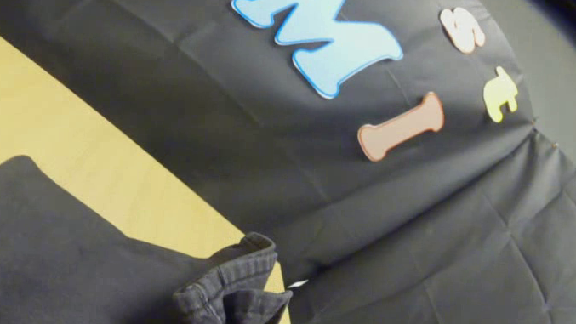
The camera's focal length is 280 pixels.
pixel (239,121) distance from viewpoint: 681 mm
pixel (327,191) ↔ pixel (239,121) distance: 364 mm
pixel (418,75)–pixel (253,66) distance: 475 mm
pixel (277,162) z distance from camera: 757 mm
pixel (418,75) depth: 712 mm
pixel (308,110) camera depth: 706 mm
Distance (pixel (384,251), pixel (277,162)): 559 mm
